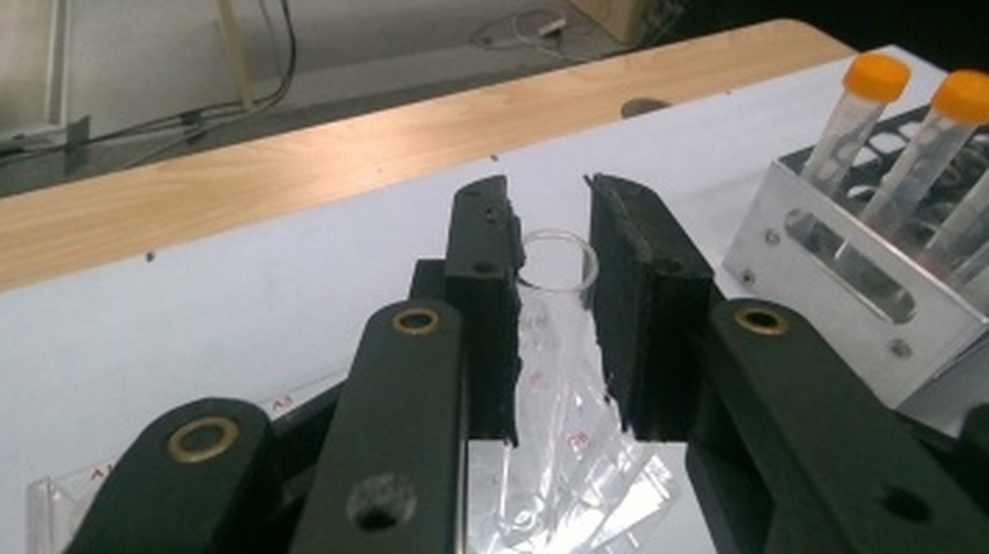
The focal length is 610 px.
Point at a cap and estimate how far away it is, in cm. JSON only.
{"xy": [968, 101], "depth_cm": 22.2}
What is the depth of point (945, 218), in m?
0.252
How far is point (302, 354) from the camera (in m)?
0.271
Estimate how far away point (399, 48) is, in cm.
184.6
